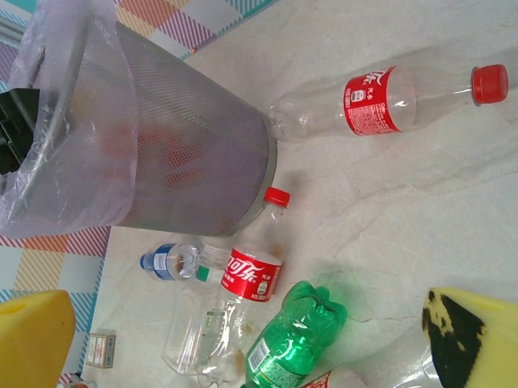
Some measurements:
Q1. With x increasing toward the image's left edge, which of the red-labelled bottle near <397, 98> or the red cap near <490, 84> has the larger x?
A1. The red-labelled bottle.

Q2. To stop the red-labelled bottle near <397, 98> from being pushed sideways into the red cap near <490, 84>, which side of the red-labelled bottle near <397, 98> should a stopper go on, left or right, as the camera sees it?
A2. Right.

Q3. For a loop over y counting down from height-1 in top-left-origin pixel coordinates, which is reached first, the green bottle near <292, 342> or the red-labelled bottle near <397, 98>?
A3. The green bottle.

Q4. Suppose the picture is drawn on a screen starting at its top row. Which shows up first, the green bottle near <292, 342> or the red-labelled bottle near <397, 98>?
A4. The red-labelled bottle.

